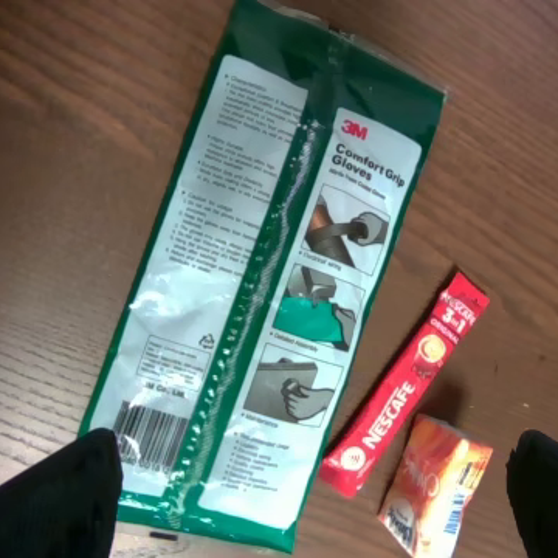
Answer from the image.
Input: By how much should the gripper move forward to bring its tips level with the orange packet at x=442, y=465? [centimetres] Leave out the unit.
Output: 13.8
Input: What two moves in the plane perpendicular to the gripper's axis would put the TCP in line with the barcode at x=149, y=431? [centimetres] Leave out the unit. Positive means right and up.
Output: (-8.6, -11.9)
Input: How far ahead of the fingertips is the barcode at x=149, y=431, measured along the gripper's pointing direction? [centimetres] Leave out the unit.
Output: 13.4
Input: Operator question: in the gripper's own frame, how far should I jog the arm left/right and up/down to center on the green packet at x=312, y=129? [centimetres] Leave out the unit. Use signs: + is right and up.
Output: (0.1, 2.3)
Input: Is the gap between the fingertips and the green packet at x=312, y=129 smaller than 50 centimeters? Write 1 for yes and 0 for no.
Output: 1
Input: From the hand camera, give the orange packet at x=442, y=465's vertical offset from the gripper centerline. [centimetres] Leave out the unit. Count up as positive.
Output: -14.7
